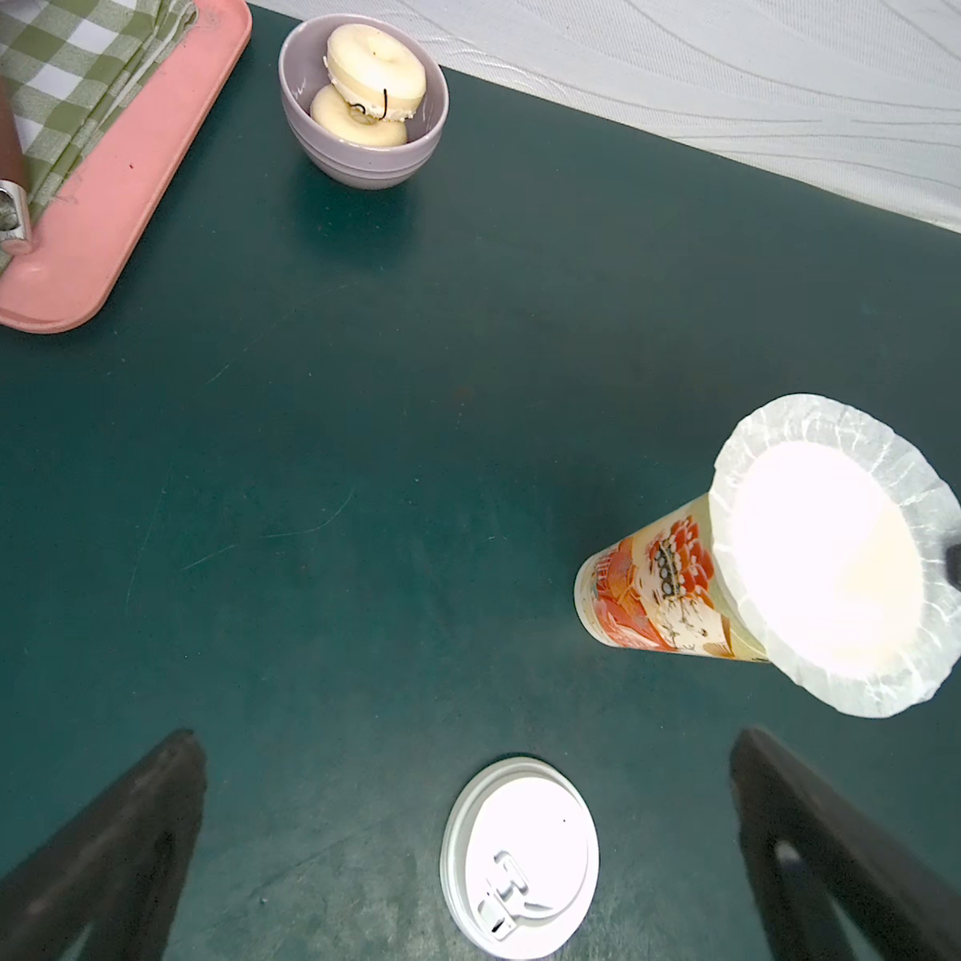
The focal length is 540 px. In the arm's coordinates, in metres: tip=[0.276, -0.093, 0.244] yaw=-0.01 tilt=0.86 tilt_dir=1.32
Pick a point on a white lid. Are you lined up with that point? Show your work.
White lid: pixel (519, 842)
Going straight down, the gripper lands at: (358, 710)
Offset right in the image ≈ 0.090 m
Offset up in the image ≈ -0.063 m
Image right, in the arm's axes = (cos(yaw), sin(yaw)) = (cos(-0.01), sin(-0.01)) = (1.000, -0.010)
Image up, in the arm's axes = (-sin(yaw), cos(yaw)) = (0.010, 1.000)
Move = offset right * image right + offset up * image up = 0.090 * (1.000, -0.010) + (-0.063) * (0.010, 1.000) = (0.089, -0.064) m
Goal = tip + move = (0.276, -0.093) + (0.089, -0.064) = (0.365, -0.157) m
Distance to move = sqrt(0.089^2 + (-0.064)^2) = 0.110 m
Lined up (within 0.02 m)? 0.110 >= 0.02, so no
